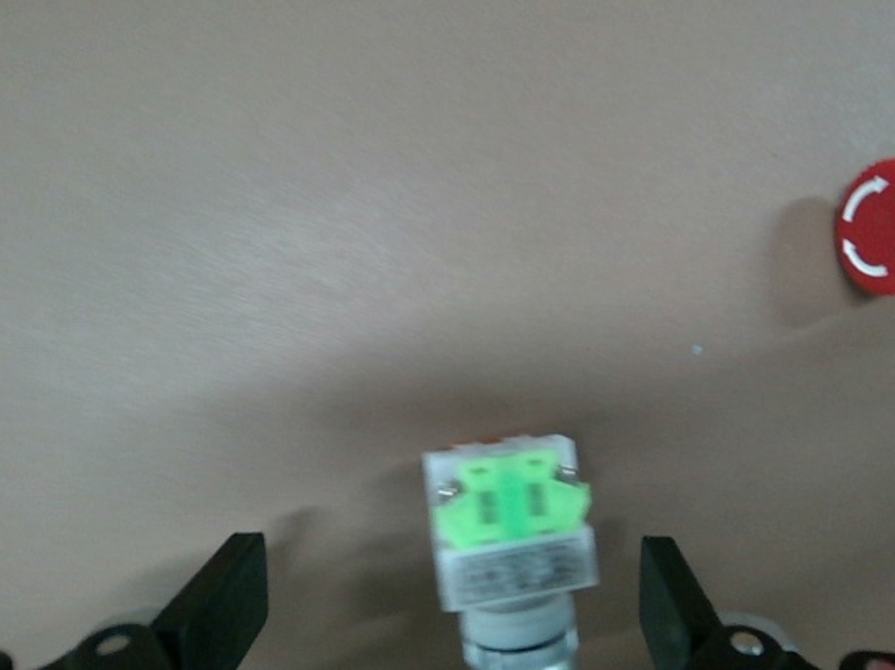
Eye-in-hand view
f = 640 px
Is the green-faced button near x=510, y=508 on the left or right of the gripper as seen in the photo?
=> right
which way in the cam pic up or down so the jaws face the green-faced button near x=510, y=508
=> up
